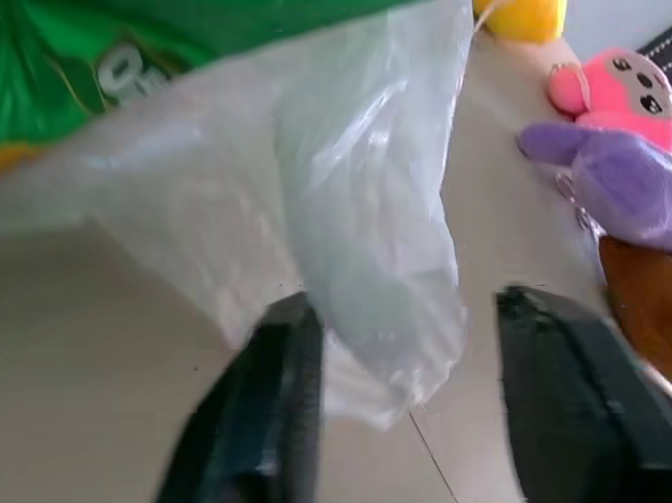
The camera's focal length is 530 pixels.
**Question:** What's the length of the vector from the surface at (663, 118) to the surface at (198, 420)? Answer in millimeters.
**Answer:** I get 413 mm.

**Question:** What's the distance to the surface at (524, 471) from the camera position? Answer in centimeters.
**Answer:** It's roughly 9 cm from the lens.

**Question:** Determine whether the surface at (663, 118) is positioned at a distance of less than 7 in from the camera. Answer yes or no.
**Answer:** No

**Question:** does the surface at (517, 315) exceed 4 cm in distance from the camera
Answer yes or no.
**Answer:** Yes

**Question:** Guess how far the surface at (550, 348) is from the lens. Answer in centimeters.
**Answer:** I'd estimate 7 cm.

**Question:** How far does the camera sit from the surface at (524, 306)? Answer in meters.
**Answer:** It's about 0.09 m away.

